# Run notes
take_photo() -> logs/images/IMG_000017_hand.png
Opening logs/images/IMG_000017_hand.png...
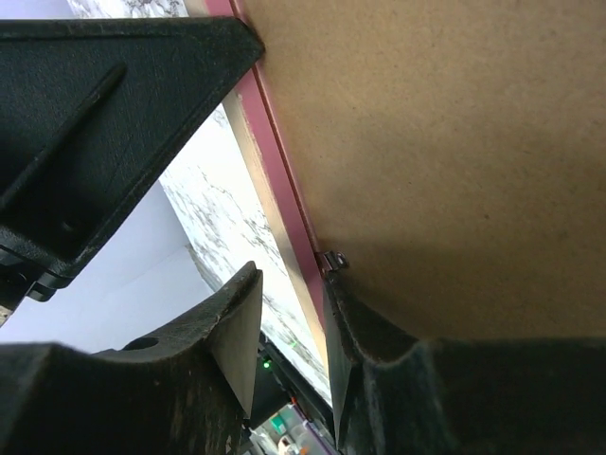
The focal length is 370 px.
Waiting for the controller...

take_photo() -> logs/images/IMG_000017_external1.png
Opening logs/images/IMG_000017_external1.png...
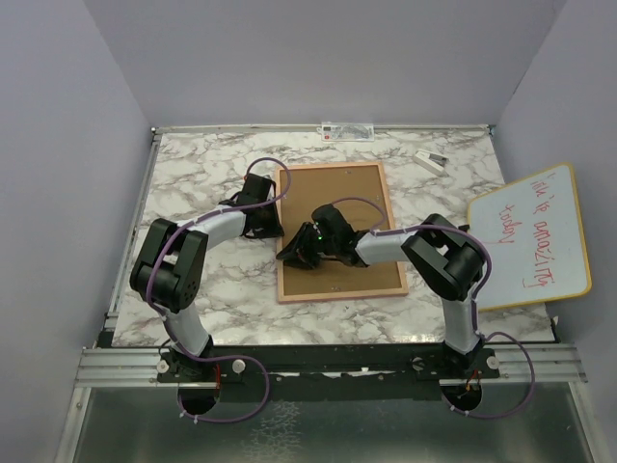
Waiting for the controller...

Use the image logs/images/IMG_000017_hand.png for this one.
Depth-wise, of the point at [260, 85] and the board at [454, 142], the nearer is the board at [454, 142].
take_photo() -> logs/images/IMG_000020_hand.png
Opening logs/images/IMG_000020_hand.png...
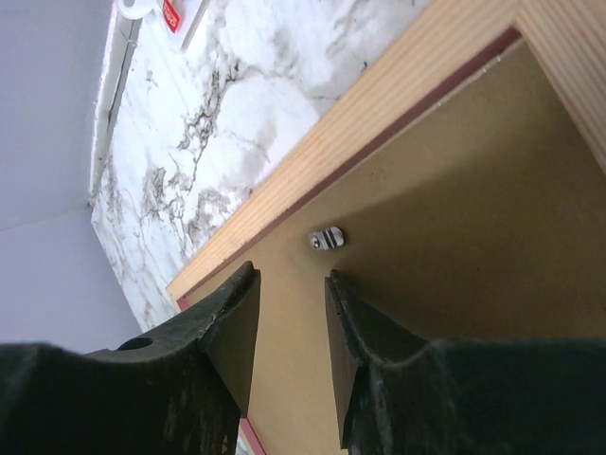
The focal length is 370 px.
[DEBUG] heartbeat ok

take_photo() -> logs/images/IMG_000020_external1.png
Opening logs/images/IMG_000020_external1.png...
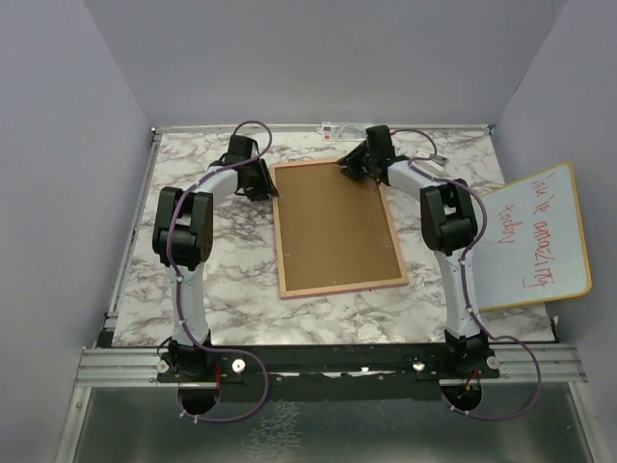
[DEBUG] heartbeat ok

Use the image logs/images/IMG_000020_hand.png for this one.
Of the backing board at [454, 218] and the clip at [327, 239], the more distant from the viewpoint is the clip.
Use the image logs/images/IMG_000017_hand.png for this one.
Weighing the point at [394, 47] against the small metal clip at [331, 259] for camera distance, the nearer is the point at [394, 47].
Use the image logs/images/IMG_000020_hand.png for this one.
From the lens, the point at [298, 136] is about 15.4 centimetres away.
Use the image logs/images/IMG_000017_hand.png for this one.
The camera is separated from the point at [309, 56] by 9.5 centimetres.
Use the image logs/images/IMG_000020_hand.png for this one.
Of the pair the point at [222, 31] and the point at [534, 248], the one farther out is the point at [222, 31].
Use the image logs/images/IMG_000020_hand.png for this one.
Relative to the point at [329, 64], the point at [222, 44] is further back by 4.1 centimetres.
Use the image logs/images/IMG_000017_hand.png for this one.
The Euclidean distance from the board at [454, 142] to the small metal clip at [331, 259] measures 7.9 centimetres.
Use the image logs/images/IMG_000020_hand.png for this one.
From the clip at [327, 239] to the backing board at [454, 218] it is 5.2 centimetres.
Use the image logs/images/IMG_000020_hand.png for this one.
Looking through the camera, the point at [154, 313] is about 50.4 centimetres away.
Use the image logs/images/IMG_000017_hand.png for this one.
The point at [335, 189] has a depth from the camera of 11.7 centimetres.
